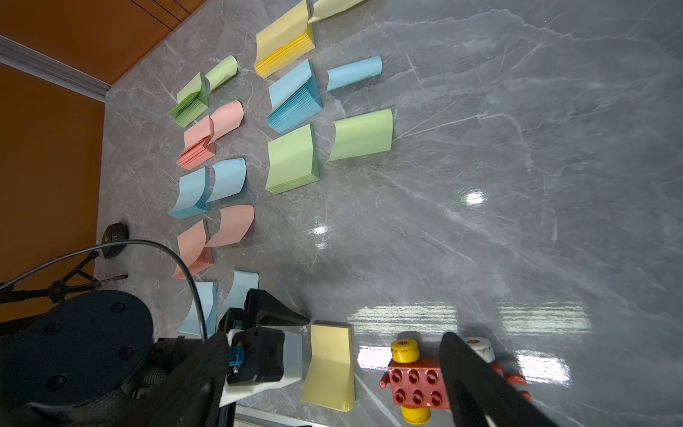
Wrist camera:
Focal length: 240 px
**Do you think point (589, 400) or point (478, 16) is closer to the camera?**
point (589, 400)

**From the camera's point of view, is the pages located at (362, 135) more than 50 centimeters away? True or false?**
false

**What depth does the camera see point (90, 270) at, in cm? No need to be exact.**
61

